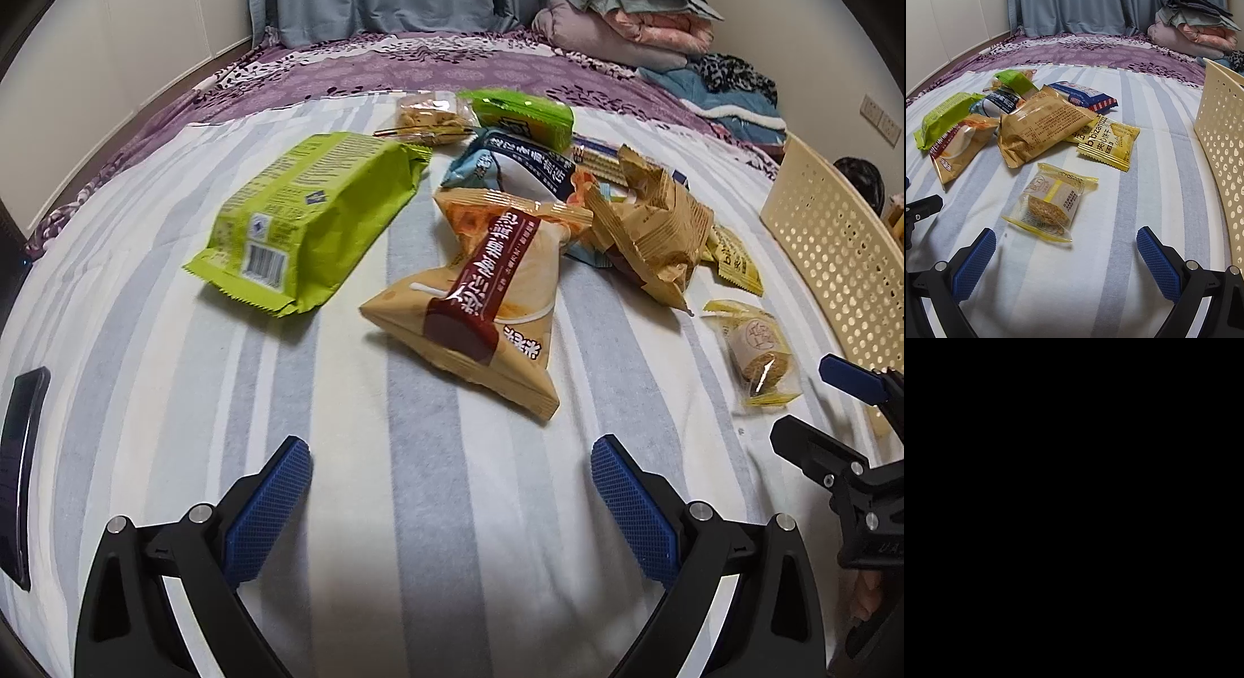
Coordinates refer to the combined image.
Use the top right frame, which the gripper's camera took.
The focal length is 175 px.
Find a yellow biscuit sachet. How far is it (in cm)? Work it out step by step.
Position in the image: (1109, 145)
Edges: (1087, 134), (1132, 149)
Size in the image = √((1132 - 1087)² + (149 - 134)²) = 47 px
True size ≈ 4.7 cm
Depth = focal length · true size / size in the image = 175 · 4.7 / 47 = 17.5 cm
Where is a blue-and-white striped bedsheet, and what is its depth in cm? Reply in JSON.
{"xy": [1095, 275], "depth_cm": 10.7}
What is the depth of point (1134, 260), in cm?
11.1
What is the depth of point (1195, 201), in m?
0.132
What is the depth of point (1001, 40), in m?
1.010
